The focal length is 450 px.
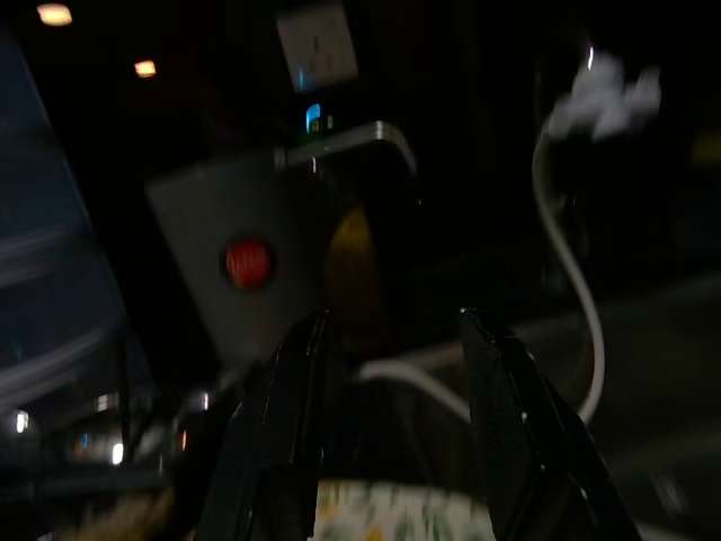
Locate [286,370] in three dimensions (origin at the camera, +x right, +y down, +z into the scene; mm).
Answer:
(-12, 17, 79)

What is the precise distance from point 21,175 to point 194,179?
18.7 centimetres

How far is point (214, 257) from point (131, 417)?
143 mm

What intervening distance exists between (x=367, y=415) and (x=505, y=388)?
335 mm

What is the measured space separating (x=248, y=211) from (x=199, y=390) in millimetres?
147

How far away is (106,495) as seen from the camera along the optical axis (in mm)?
254

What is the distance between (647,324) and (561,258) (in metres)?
0.118

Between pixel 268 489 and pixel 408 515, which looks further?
pixel 408 515

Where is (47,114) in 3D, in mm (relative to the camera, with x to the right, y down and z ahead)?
(-315, -164, 447)

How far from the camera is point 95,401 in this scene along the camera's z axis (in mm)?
396

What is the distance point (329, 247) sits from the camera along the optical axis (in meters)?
0.501

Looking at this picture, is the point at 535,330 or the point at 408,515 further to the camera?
the point at 535,330

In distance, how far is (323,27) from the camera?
19.97 inches

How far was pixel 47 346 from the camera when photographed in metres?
0.385

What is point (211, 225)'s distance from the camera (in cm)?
34.3

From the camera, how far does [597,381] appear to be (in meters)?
0.490

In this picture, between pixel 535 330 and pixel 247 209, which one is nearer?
pixel 247 209

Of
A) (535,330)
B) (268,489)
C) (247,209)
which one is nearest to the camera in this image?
(268,489)

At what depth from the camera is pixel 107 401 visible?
40.3cm

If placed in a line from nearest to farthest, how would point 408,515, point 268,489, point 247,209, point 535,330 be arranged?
point 268,489, point 408,515, point 247,209, point 535,330

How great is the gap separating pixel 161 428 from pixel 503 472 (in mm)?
306

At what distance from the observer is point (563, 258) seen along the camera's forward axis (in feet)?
1.592

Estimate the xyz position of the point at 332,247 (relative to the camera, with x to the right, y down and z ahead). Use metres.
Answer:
(-0.027, -0.031, 0.500)
